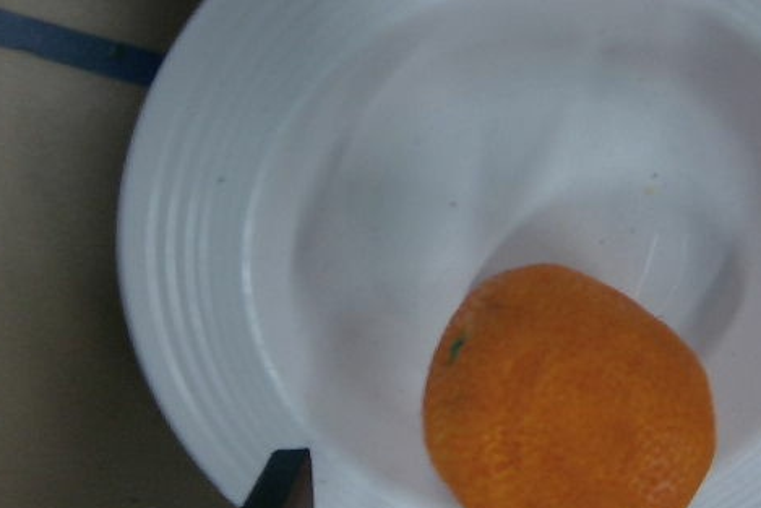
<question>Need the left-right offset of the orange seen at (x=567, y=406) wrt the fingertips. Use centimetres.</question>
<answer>1.2 centimetres to the right</answer>
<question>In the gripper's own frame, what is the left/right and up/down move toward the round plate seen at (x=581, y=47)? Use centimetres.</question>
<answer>1.9 centimetres to the right, then 9.5 centimetres up</answer>
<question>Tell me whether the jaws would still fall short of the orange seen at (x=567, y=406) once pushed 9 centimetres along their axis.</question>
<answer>no</answer>
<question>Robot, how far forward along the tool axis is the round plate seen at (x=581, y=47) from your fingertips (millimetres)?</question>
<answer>approximately 79 millimetres</answer>
